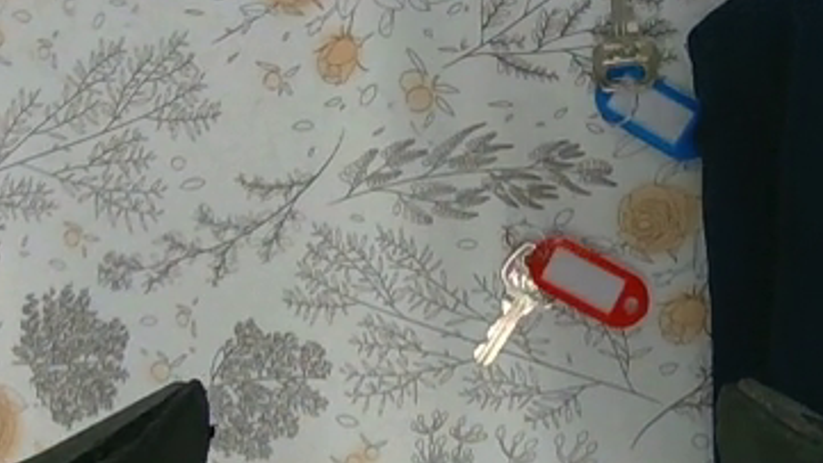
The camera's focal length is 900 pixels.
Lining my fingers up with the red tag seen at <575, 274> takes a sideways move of 4.1 centimetres right.
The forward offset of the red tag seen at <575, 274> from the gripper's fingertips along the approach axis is 14.3 centimetres.
